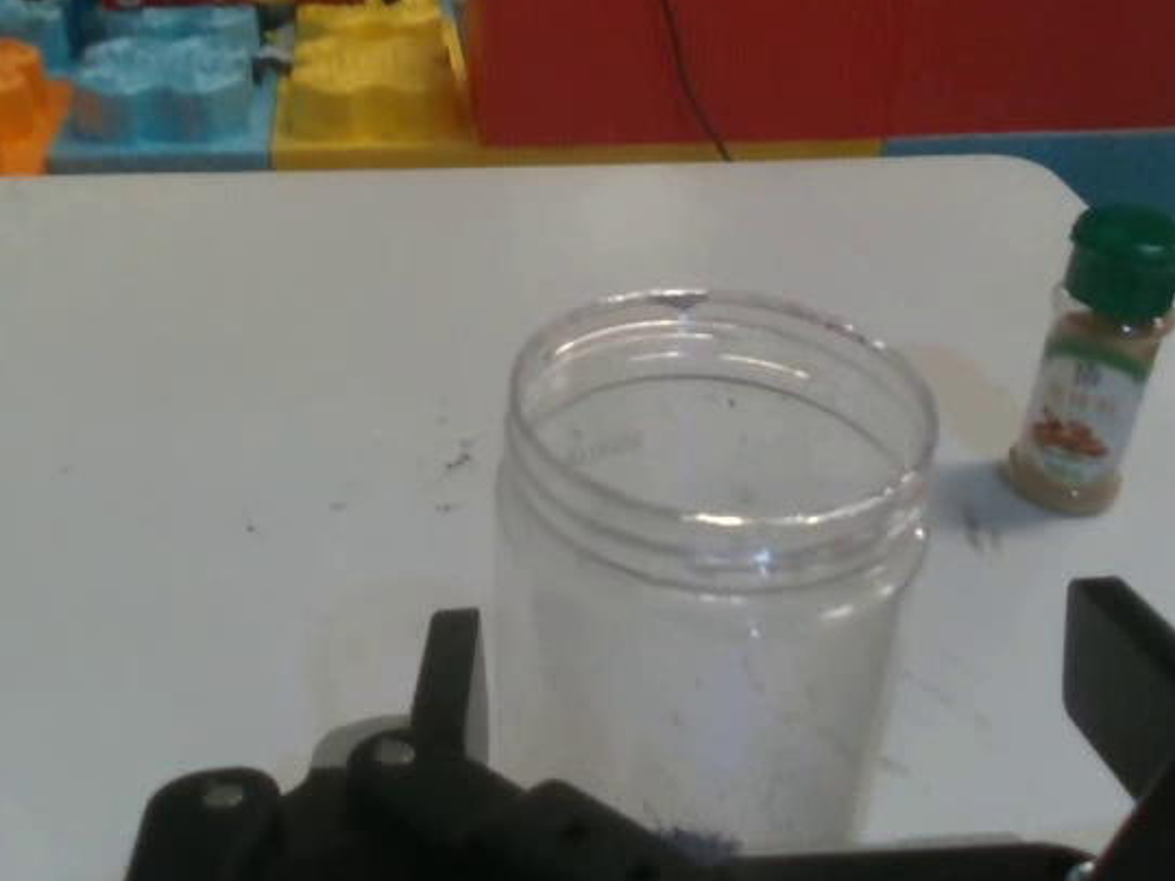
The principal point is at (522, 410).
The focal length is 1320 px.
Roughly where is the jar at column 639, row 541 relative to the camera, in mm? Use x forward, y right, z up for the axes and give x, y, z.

(169, 14, -17)

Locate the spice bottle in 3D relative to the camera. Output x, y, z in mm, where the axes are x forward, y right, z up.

(409, 179, 33)

